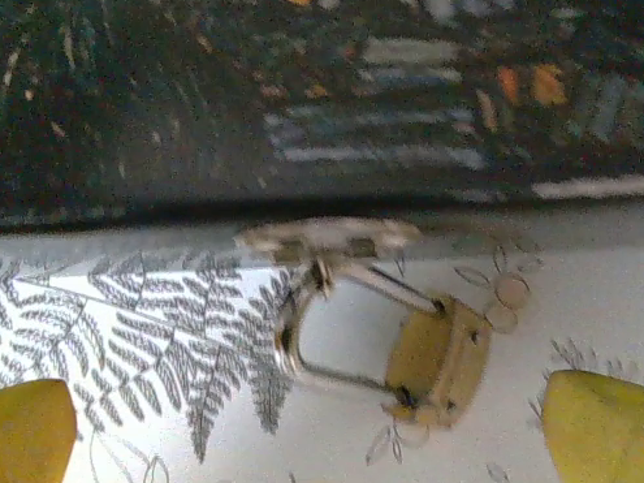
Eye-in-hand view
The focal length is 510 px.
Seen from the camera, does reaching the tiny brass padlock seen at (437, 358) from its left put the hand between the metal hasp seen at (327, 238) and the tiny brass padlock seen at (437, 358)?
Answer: yes
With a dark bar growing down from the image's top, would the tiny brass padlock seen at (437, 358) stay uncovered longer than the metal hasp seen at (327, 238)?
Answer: yes
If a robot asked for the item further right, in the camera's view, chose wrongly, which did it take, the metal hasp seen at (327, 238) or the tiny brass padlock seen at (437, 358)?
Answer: the metal hasp
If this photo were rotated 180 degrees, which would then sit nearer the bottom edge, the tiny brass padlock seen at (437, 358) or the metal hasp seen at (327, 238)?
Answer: the metal hasp
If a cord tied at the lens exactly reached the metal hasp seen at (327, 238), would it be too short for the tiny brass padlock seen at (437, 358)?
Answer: yes
